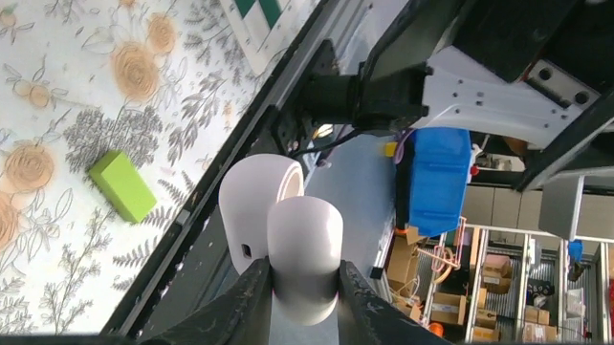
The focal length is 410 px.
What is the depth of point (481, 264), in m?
3.947
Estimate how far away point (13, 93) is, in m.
0.230
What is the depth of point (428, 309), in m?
3.876
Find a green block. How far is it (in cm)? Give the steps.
Location: (114, 173)
Edges: (102, 158), (146, 216)
Apparent size = sqrt((146 - 102)^2 + (216 - 158)^2) = 73 px
Physical size: about 5.2 cm
Depth = focal length * physical size / apparent size = 410 * 5.2 / 73 = 29.2 cm
